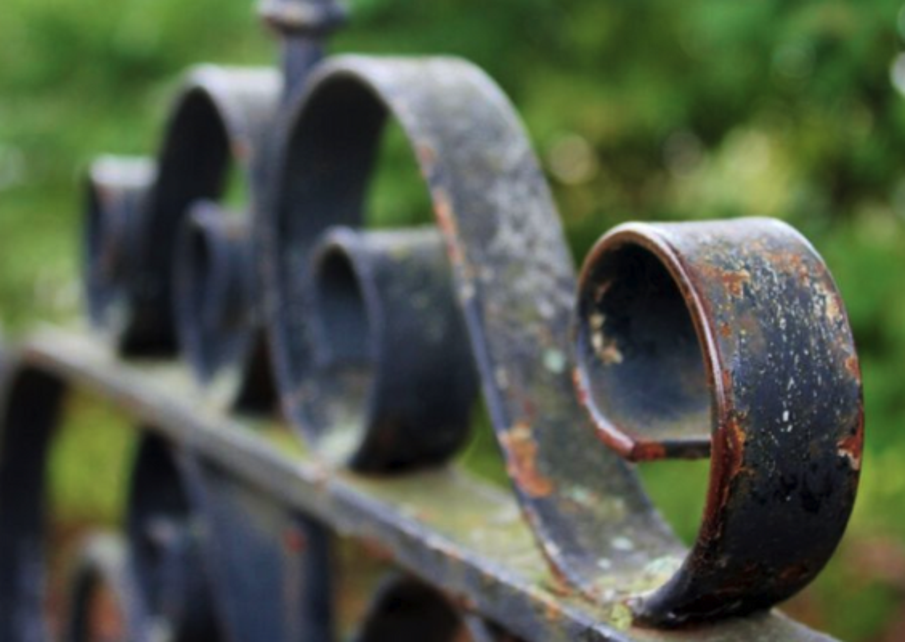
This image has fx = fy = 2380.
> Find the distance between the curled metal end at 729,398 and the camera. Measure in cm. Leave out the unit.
45.0
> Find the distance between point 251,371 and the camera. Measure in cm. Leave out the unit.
66.5
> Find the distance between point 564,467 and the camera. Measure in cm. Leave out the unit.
53.2
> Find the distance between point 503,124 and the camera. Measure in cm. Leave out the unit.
57.0
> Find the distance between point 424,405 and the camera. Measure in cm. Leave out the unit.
58.5
